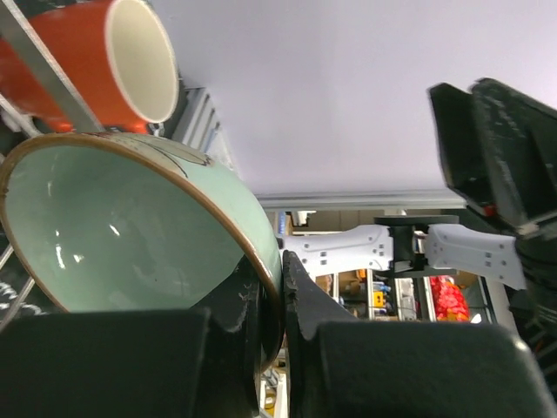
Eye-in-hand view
<question>How far off is point (154, 293) from whoever took this picture?</question>
<answer>15.0 centimeters</answer>
<question>Point (402, 105) closer than the mint-green bowl located at (130, 226)?</question>
<answer>No</answer>
<question>Now determine: point (66, 39) or point (498, 54), which is farther from the camera?</question>
<answer>Point (498, 54)</answer>
<question>Looking at this photo, is point (424, 80) or point (199, 236) farther from where the picture was taken?</question>
<answer>Point (424, 80)</answer>
<question>Depth reading at point (78, 57)?</question>
<answer>20.4 centimeters</answer>
<question>If I drew a straight line from point (154, 293) to point (66, 39), how long would it be?</question>
<answer>16.8 centimeters</answer>
